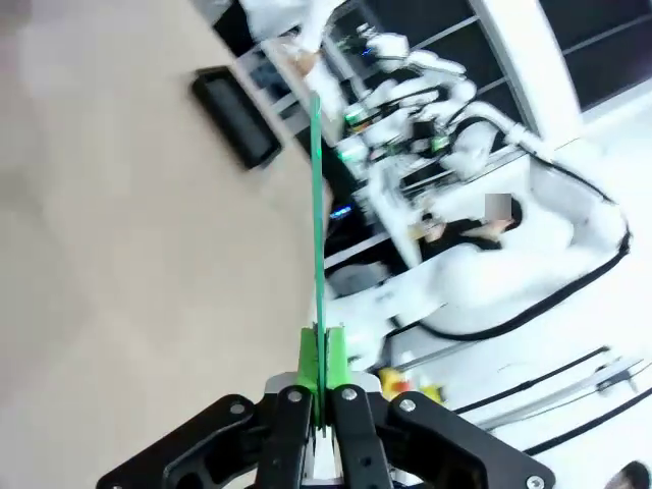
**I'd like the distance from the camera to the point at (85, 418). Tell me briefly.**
I'd say 7.7 in.

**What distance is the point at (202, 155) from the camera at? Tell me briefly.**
About 18.3 in from the camera.

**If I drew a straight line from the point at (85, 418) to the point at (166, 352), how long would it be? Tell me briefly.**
The distance is about 4.0 in.

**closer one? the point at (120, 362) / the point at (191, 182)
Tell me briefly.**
The point at (120, 362), it seems.

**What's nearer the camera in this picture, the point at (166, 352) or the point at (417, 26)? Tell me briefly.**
Going with the point at (166, 352).

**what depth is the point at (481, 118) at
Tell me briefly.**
The depth is 29.9 in.

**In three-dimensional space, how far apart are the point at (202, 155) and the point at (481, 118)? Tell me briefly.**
Approximately 24.6 in.

